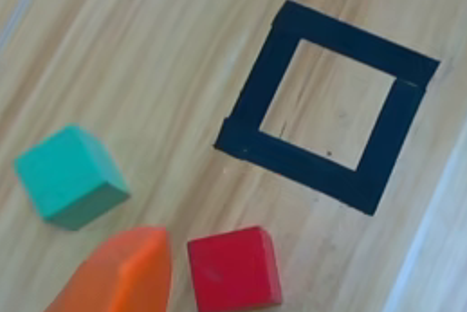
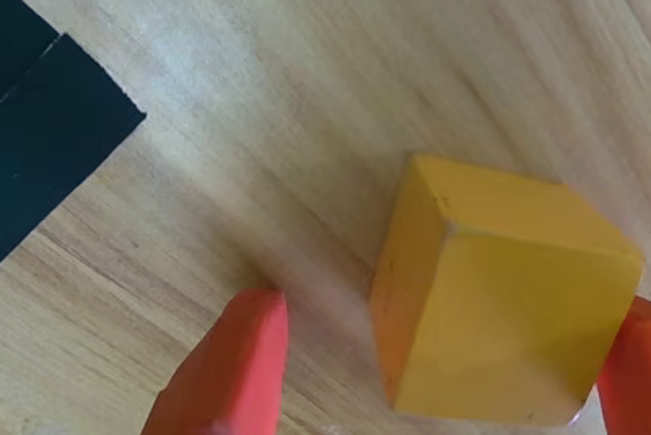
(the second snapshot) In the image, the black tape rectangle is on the left.
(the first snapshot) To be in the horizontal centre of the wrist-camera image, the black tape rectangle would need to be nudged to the left.
